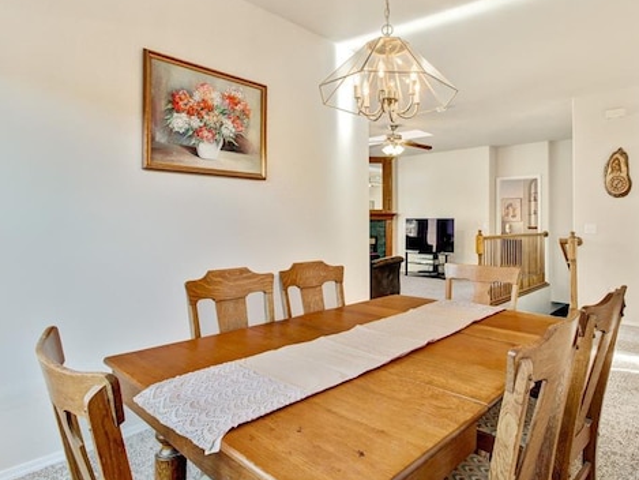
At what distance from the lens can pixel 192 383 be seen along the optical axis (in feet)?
3.85

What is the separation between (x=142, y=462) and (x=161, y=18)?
7.93 feet

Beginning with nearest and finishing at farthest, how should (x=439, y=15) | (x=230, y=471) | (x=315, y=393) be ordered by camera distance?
(x=230, y=471) < (x=315, y=393) < (x=439, y=15)

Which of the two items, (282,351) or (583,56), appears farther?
(583,56)

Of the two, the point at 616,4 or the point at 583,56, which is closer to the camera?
the point at 616,4

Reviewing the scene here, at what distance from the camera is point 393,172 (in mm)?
9109

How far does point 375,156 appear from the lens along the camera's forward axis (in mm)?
8783

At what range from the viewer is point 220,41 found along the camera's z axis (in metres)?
2.63

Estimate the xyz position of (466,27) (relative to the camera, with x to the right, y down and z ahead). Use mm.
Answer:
(1163, -1671, 2992)

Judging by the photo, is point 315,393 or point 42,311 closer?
point 315,393

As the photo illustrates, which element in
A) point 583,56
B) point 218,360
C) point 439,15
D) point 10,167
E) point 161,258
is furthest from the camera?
point 583,56

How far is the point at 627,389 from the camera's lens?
2775mm

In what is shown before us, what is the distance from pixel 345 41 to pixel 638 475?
344 centimetres

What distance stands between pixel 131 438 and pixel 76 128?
168cm

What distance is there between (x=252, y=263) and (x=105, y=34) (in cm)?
159

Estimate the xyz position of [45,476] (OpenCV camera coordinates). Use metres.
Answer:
(-1.27, 1.09, 2.01)

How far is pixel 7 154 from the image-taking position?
75.6 inches

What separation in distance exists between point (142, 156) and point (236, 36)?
1094 mm

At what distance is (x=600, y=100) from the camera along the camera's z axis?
14.3 ft

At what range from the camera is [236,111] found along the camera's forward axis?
268 centimetres

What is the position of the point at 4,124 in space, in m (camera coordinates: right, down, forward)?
(-1.43, -0.53, 1.91)

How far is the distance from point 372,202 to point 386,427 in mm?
9823

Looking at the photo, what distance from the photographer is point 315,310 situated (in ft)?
7.34
